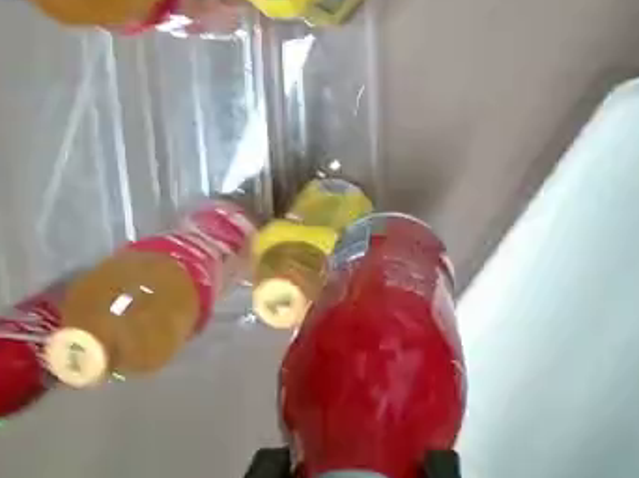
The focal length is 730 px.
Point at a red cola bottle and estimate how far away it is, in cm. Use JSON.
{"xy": [367, 374], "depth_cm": 16.6}
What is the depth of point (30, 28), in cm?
58.6
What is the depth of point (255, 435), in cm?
66.7
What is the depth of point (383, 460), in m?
0.145
